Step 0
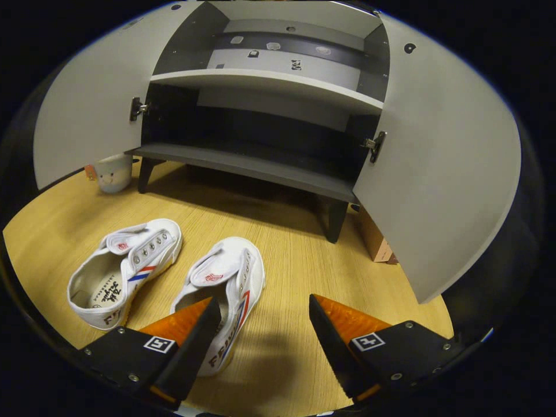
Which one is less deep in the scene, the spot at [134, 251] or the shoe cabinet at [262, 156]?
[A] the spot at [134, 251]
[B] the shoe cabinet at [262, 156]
A
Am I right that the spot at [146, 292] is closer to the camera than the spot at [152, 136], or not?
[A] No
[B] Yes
B
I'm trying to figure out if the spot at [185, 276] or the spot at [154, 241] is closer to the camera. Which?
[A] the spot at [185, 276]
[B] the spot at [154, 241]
B
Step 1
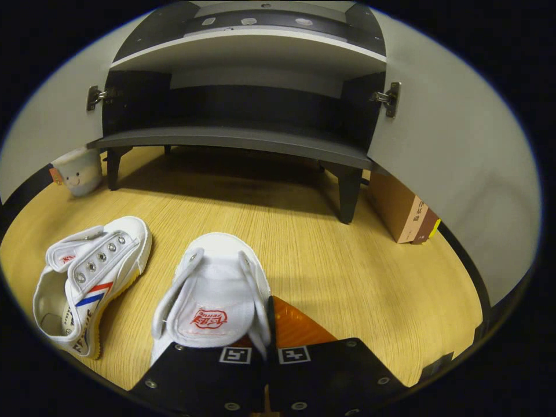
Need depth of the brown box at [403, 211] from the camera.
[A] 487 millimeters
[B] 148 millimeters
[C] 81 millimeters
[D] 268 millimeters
D
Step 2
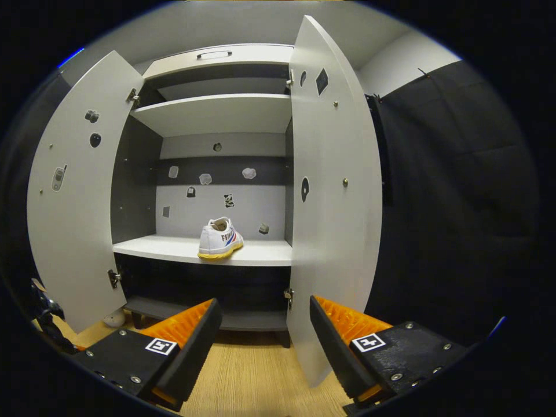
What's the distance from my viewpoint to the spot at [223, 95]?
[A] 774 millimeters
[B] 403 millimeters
B
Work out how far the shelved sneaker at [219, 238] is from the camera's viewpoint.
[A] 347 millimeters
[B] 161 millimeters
A
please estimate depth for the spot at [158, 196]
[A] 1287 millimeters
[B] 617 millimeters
B
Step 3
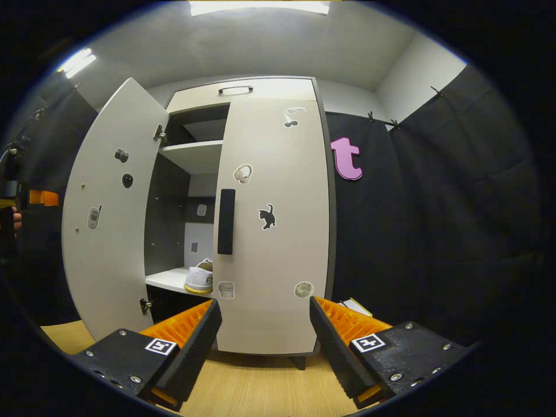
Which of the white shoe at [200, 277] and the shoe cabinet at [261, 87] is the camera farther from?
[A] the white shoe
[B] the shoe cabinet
B
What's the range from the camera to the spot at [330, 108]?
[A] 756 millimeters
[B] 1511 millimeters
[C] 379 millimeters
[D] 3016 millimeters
B
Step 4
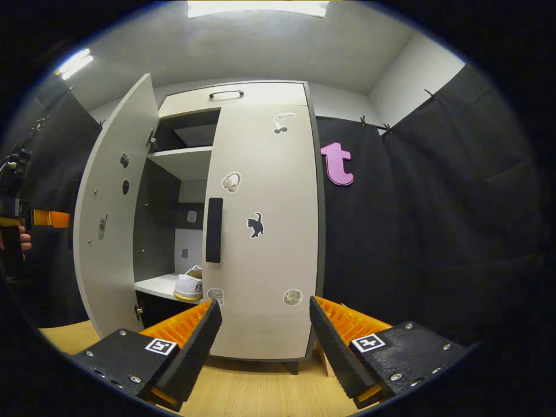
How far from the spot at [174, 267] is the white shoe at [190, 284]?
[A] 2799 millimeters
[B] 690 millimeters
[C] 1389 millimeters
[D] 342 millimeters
D
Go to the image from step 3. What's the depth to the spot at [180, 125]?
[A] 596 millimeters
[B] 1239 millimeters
A
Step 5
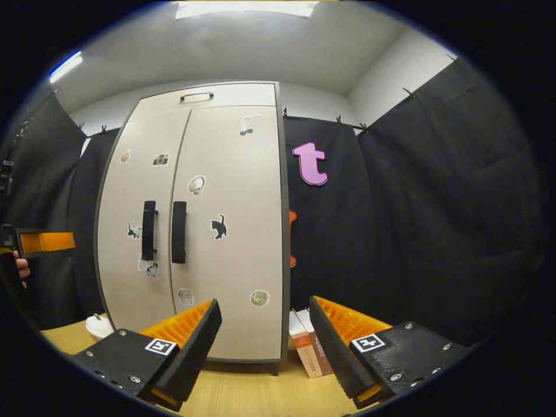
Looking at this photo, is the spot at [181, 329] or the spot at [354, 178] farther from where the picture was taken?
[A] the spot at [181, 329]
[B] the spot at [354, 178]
B
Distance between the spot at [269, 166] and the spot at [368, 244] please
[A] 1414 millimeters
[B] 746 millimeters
B
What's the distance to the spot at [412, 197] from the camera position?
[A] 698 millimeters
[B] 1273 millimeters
A
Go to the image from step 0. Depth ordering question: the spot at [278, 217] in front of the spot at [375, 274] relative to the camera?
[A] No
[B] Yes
A
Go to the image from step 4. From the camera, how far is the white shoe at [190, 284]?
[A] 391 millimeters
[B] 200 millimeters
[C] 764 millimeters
A
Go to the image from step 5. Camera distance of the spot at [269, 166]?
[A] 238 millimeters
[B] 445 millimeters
B
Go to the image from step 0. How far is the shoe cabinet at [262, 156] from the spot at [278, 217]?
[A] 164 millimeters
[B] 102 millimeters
A
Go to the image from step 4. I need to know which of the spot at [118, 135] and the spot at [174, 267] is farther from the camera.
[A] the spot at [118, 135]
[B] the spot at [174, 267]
B
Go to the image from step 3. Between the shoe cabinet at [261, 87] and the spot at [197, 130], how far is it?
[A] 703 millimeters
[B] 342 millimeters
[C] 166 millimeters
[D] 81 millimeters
B
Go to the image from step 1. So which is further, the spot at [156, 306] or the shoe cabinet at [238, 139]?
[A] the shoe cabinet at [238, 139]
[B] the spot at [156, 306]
A
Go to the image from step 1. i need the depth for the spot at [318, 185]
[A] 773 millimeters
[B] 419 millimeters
B
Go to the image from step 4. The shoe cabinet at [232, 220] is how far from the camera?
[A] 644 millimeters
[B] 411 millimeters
B
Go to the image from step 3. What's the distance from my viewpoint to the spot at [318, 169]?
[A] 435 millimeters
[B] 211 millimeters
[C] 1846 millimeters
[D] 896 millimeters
A
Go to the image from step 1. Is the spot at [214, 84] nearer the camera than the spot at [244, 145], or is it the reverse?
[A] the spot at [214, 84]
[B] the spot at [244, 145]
B
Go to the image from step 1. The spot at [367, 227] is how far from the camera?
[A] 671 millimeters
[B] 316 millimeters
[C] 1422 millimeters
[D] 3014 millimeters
B
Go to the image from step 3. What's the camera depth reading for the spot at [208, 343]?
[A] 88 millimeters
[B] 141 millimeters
A
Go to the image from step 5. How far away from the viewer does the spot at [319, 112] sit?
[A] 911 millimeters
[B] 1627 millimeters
B
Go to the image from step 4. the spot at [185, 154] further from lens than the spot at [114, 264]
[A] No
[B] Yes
B
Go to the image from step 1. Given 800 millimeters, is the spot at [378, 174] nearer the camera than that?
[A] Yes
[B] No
A
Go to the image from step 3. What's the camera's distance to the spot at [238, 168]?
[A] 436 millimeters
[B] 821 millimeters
A
